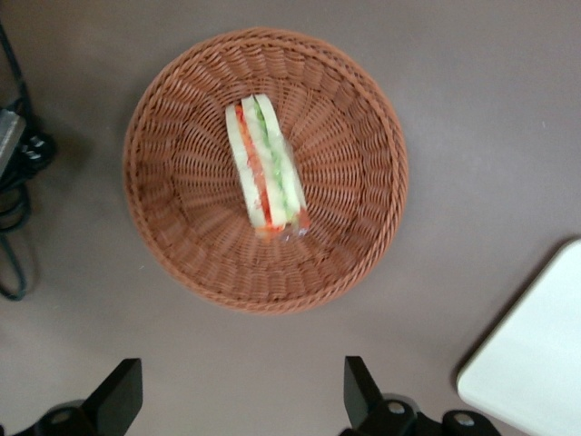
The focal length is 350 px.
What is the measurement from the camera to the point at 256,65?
0.355 m

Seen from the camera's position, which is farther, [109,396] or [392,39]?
[392,39]

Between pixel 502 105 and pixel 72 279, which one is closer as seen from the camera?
pixel 502 105

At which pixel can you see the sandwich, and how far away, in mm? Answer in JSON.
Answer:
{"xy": [265, 165], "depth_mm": 313}

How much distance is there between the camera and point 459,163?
40.4cm

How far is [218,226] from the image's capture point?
0.418m

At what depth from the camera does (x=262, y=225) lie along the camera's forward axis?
11.82 inches

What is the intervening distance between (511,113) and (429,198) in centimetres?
12.5

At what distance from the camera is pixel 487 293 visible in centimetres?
44.8

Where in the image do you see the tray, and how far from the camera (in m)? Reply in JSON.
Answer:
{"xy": [536, 363], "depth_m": 0.472}

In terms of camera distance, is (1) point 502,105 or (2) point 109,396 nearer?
(2) point 109,396

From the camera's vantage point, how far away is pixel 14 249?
1.473 ft

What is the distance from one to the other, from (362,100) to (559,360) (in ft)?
1.437

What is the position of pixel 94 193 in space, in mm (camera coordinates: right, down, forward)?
(-241, -36, 426)

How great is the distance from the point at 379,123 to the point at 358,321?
0.256 m

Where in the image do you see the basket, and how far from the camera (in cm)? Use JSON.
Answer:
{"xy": [163, 227], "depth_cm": 39.6}

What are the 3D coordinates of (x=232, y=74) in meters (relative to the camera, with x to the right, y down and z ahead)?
(-0.063, -0.154, 0.366)

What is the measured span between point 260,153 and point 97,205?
24.0 cm

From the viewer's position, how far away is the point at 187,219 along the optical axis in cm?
41.8

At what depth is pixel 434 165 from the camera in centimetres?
40.5
